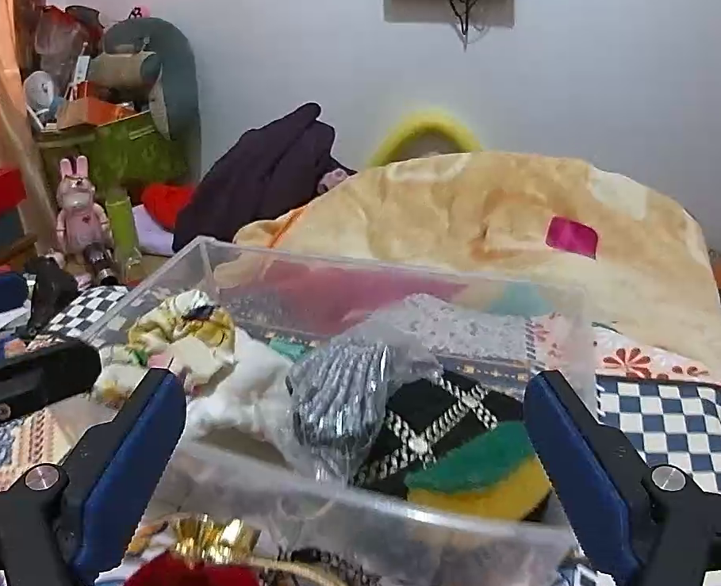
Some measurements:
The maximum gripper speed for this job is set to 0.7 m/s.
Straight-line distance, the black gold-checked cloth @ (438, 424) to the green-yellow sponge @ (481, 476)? 52 millimeters
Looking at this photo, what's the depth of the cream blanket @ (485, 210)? 777 millimeters
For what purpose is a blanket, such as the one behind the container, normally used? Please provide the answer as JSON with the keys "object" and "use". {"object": "blanket", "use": "keeping a person warm"}
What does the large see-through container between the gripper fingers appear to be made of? Clear plastic
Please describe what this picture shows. A gripper with two blue-padded fingers is positioned over a transparent container of assorted soft items in a cluttered room, with a blanket and a plain wall behind it.
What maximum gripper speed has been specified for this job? The maximum gripper speed is 0.7 m/s.
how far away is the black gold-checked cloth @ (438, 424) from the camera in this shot 218 millimeters
